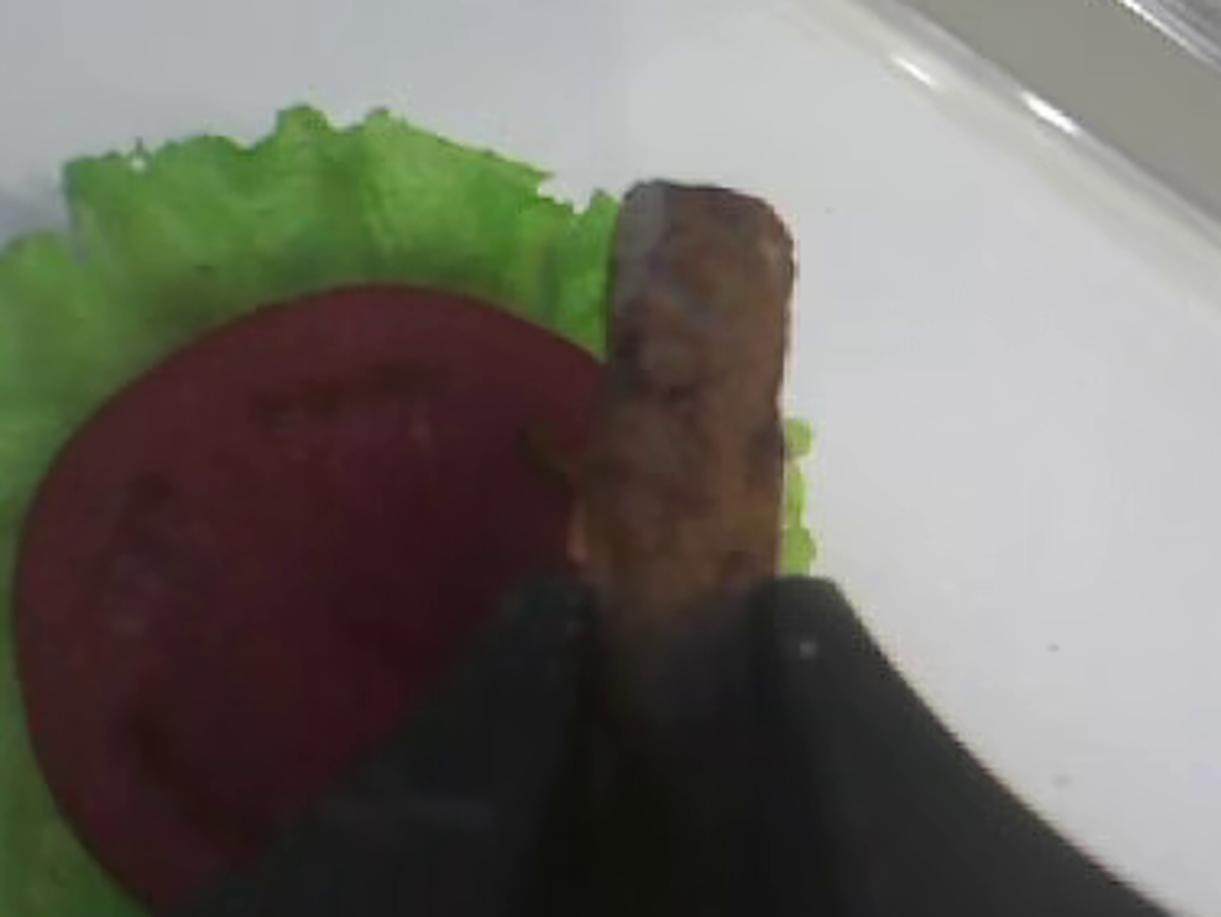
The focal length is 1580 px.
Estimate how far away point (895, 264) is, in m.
0.252
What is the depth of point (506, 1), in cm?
23.4
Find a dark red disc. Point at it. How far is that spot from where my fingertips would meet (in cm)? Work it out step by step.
Where the fingertips would meet: pixel (673, 696), depth ≈ 12.2 cm
Dark red disc: pixel (270, 542), depth ≈ 18.7 cm
Forward = object depth − fingertip depth = 18.7 − 12.2 = 6.5 cm
Right of the fingertips ≈ -4.8 cm
Down from the fingertips ≈ -0.5 cm
Distance = √(forward² + right² + down²) = √(6.5² + (-4.8)² + (-0.5)²) = 8.1 cm
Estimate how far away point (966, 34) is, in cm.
25.8
